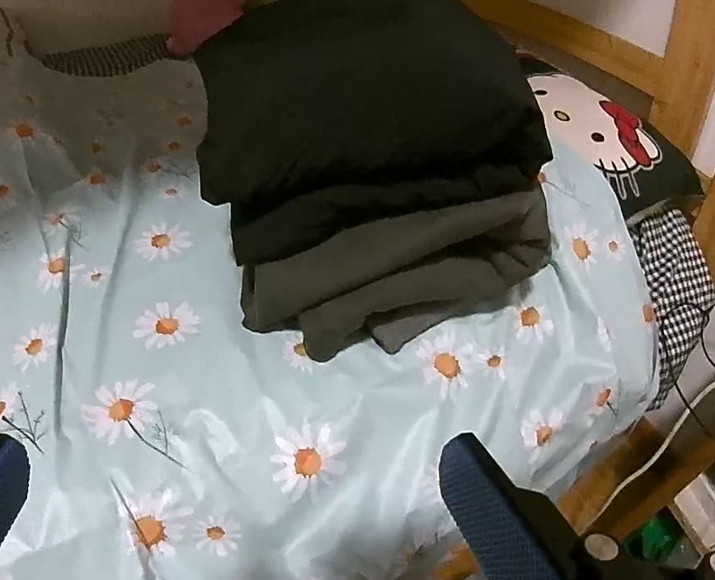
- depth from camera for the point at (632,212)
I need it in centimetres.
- It's 71.9 centimetres away.
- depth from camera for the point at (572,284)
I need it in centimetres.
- It's 62.6 centimetres away.
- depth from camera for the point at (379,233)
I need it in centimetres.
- It's 46.8 centimetres away.
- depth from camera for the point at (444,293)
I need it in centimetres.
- It's 49.8 centimetres away.
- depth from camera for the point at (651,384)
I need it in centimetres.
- It's 63.0 centimetres away.
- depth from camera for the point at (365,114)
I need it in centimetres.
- It's 39.9 centimetres away.
